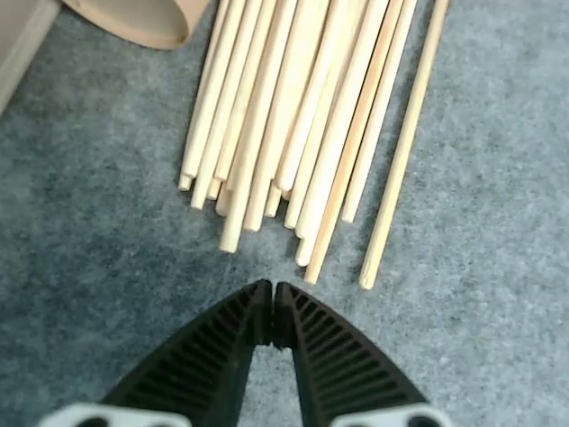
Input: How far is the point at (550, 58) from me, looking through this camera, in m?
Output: Approx. 0.187 metres.
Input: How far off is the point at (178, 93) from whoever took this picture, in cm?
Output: Approx. 15.7 centimetres.
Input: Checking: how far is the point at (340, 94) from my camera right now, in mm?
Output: Approx. 159 millimetres.
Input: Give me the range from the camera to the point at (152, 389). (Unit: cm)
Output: Approx. 8.2 centimetres.
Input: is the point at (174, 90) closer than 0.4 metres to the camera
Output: Yes.
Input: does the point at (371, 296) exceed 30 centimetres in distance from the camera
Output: No.
